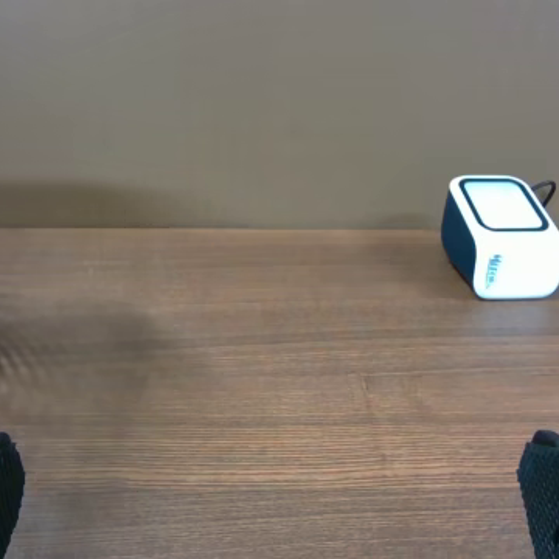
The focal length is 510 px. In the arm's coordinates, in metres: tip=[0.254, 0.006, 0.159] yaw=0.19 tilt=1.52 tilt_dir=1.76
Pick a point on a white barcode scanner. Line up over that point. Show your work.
White barcode scanner: at (502, 239)
Spot straight below the gripper: below the picture
Gap right in the picture ~ 0.216 m
Gap up in the picture ~ 0.359 m
Picture right, in the arm's axes = (cos(yaw), sin(yaw)) = (cos(0.19), sin(0.19)) = (0.982, 0.189)
Picture up, in the arm's axes = (-sin(yaw), cos(yaw)) = (-0.189, 0.982)
Move = gap right * picture right + gap up * picture up = 0.216 * (0.982, 0.189) + 0.359 * (-0.189, 0.982) = (0.144, 0.393) m
Target = tip + move = (0.254, 0.006) + (0.144, 0.393) = (0.398, 0.399) m
Length of the move = sqrt(0.144**2 + 0.393**2) = 0.419 m
Lined up before the move (within 0.02 m)? 0.419 >= 0.02, so no
